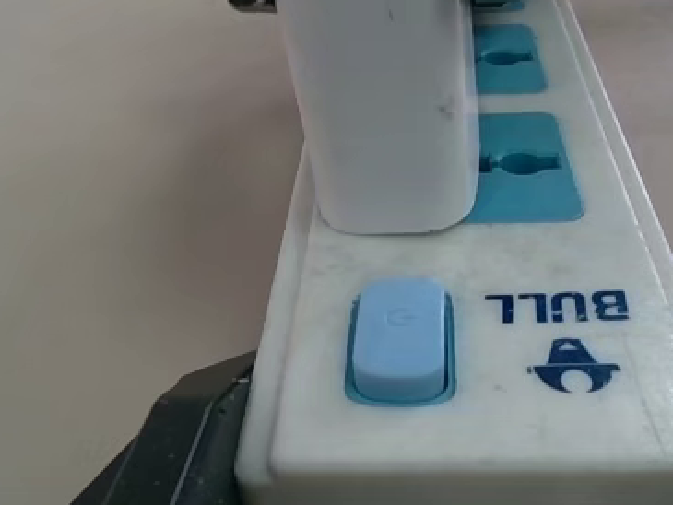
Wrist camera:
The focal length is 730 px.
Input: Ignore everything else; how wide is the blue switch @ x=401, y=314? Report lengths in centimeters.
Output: Somewhere near 1.2 cm.
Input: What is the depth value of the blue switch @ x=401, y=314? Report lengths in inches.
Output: Roughly 3.6 in.
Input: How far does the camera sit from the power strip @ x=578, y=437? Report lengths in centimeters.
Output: 8.0 cm, roughly.
